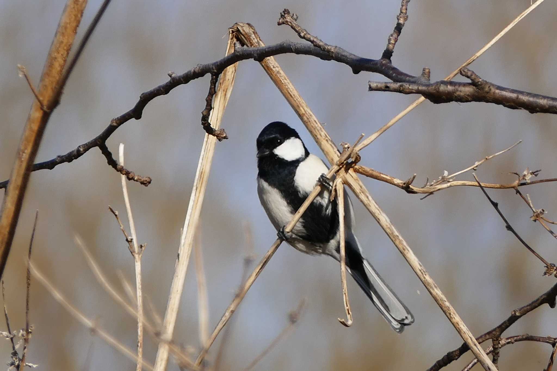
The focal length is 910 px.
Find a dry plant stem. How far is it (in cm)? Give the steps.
Pixel: (260, 268)
Edges: (195, 363), (335, 164)
Size in pixels = sqrt((335 - 195)^2 + (363 - 164)^2) = 243 px
True size ≈ 13.8 cm
Distance = focal length * true size / size in pixels = 910 * 13.8 / 243 = 51.7 cm
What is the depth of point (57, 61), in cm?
36.2
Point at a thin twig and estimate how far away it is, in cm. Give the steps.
Pixel: (343, 253)
Edges: (339, 180), (346, 326)
Size in pixels = sqrt((346 - 339)^2 + (326 - 180)^2) = 146 px
True size ≈ 8.1 cm
Distance = focal length * true size / size in pixels = 910 * 8.1 / 146 = 50.5 cm
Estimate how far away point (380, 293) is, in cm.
76.5
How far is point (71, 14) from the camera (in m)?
0.362
